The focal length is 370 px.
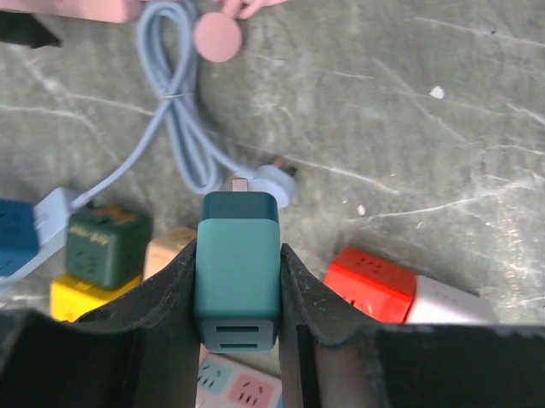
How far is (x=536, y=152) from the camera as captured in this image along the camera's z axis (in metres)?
0.272

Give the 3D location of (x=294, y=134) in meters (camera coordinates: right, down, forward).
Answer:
(0.018, -0.059, 0.314)

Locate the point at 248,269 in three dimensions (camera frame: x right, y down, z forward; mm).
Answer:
(-7, 19, 109)

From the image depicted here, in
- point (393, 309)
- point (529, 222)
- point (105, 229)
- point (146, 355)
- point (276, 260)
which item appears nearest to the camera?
point (146, 355)

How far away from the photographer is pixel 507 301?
0.292 metres

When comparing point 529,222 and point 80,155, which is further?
point 80,155

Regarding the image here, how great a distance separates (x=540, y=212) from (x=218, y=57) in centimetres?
27.1

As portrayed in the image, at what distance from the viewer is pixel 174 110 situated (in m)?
0.314

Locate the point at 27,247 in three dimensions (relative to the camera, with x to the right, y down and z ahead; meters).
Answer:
(-0.233, 0.042, 0.338)

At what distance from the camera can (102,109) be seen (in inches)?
14.01

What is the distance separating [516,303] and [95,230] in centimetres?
34.8

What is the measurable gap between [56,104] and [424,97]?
0.349m

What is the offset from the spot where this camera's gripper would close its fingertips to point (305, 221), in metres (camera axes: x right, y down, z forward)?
(0.040, -0.003, 0.174)

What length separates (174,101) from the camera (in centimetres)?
30.4

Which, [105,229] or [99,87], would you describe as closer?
[105,229]

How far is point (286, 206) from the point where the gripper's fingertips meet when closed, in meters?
0.150

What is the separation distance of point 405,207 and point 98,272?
26.7 cm

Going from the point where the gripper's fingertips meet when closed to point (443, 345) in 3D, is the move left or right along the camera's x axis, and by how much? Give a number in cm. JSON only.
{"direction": "right", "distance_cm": 2.7}

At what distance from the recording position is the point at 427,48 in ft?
0.915

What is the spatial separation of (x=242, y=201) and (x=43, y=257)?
13.50 inches

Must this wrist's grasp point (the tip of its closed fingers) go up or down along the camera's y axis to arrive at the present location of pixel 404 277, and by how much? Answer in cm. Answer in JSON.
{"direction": "down", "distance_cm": 3.7}

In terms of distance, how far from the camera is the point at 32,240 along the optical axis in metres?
0.345

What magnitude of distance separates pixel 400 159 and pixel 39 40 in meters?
0.298

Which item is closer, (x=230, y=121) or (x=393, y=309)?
(x=393, y=309)

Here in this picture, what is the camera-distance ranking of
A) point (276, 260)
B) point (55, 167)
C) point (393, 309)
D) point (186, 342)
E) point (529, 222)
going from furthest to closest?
1. point (55, 167)
2. point (529, 222)
3. point (393, 309)
4. point (276, 260)
5. point (186, 342)

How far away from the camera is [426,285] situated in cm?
27.8

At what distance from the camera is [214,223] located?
4.55 inches
